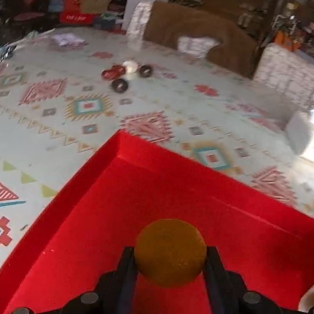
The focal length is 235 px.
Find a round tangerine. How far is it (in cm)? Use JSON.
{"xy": [170, 257], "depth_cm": 10.5}
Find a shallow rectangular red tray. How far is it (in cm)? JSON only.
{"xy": [210, 179], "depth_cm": 22.6}
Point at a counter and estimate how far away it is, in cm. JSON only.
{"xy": [27, 133], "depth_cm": 23.9}
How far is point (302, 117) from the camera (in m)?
0.360
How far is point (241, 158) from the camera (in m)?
0.308
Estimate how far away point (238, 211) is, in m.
0.238
